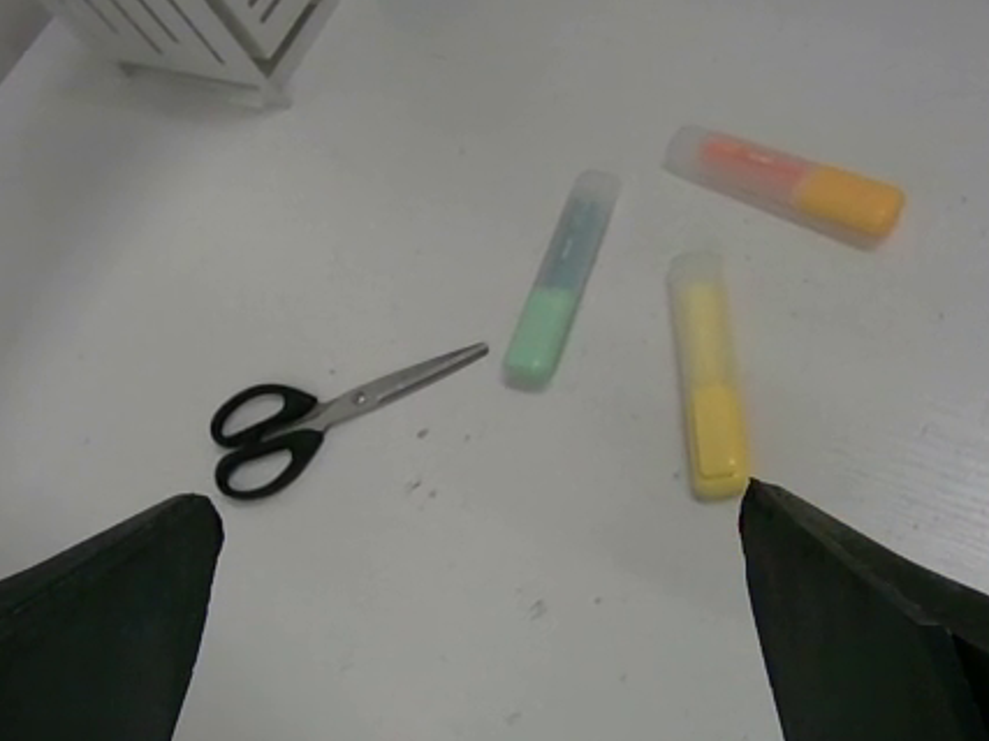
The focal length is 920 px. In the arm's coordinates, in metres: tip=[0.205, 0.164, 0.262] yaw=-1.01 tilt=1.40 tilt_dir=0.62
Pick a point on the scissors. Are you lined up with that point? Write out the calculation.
Scissors: at (290, 431)
Spot straight below the gripper: (720, 731)
Error right in the picture ~ -0.200 m
Error up in the picture ~ 0.160 m
Picture right, in the arm's axes = (cos(yaw), sin(yaw)) = (cos(-1.01), sin(-1.01)) = (0.532, -0.847)
Picture up, in the arm's axes = (-sin(yaw), cos(yaw)) = (0.847, 0.532)
Move = error right * picture right + error up * picture up = -0.200 * (0.532, -0.847) + 0.160 * (0.847, 0.532) = (0.029, 0.255) m
New position = tip + move = (0.205, 0.164) + (0.029, 0.255) = (0.234, 0.419) m
Length of the move = sqrt(0.029**2 + 0.255**2) = 0.257 m
Lined up (within 0.02 m)? 0.257 >= 0.02, so no
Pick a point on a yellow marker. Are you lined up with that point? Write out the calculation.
Yellow marker: at (719, 452)
Spot straight below the gripper: (720, 731)
Error right in the picture ~ 0.015 m
Error up in the picture ~ 0.107 m
Picture right, in the arm's axes = (cos(yaw), sin(yaw)) = (cos(-1.01), sin(-1.01)) = (0.532, -0.847)
Picture up, in the arm's axes = (-sin(yaw), cos(yaw)) = (0.847, 0.532)
Move = error right * picture right + error up * picture up = 0.015 * (0.532, -0.847) + 0.107 * (0.847, 0.532) = (0.099, 0.044) m
New position = tip + move = (0.205, 0.164) + (0.099, 0.044) = (0.304, 0.208) m
Length of the move = sqrt(0.099**2 + 0.044**2) = 0.108 m
Lined up (within 0.02 m)? 0.108 >= 0.02, so no
